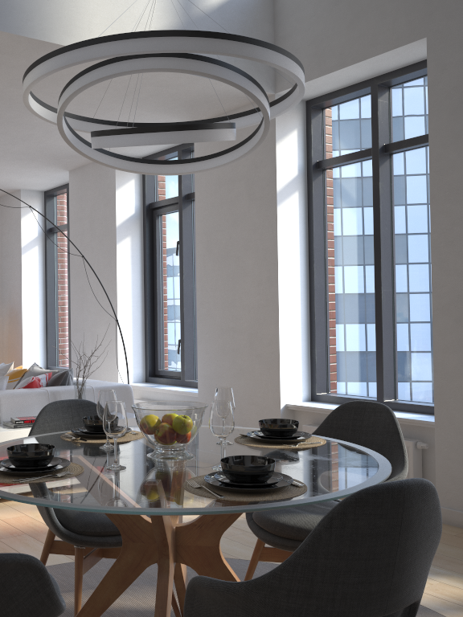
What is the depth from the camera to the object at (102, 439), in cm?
303.2
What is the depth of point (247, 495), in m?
2.090
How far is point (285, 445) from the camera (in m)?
2.848
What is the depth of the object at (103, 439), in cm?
302.7
